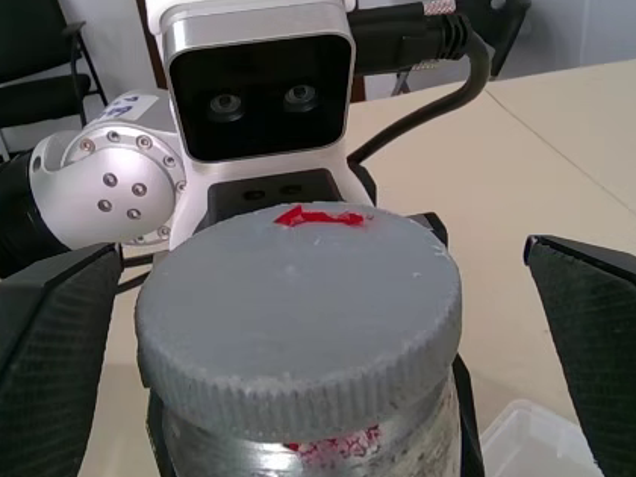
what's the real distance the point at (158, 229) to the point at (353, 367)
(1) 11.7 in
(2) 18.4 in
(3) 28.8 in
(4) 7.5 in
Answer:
(4)
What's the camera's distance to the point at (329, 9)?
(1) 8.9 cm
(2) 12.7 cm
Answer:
(2)
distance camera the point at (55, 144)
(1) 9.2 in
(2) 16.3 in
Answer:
(1)
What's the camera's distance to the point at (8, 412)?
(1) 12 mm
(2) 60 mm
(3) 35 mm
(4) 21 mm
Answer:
(2)
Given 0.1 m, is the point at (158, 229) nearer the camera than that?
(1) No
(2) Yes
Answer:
(1)
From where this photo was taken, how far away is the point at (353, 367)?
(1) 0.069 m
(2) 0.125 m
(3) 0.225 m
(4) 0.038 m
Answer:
(1)
